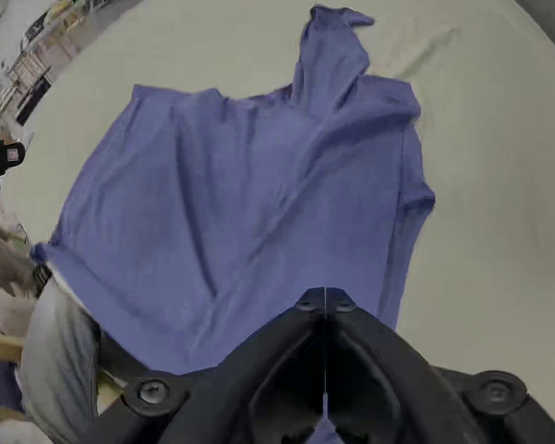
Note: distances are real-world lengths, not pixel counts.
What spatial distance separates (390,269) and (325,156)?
0.479 ft

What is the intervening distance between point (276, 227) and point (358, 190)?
0.098m

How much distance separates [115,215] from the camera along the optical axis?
0.322 meters

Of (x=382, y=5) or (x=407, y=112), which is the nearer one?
(x=407, y=112)

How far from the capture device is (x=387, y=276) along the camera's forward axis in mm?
227

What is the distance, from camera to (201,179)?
0.300 meters

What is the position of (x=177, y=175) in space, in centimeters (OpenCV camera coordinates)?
(-13.5, -5.7, 31.2)

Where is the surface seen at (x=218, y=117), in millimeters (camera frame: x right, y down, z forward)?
(-89, -146, 331)

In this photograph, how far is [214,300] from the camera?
10.14 inches

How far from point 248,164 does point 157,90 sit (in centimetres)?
30.6

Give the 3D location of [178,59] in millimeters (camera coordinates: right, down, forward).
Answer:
(-244, -352, 458)

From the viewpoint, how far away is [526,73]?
25.5 centimetres

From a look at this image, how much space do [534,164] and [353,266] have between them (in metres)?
0.309

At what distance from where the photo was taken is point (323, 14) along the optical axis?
0.373 m

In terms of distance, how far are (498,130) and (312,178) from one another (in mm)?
291

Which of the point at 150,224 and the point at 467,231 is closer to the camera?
the point at 467,231

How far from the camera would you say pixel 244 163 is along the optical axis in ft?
0.966

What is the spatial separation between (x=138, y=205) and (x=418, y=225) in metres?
0.351

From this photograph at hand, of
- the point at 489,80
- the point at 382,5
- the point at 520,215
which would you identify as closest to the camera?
the point at 520,215

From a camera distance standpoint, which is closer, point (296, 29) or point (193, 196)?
point (193, 196)

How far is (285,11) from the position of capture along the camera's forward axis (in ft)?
1.497

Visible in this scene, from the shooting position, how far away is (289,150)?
28.7 centimetres

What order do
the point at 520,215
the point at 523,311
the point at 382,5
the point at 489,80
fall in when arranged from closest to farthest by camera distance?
the point at 523,311
the point at 520,215
the point at 489,80
the point at 382,5
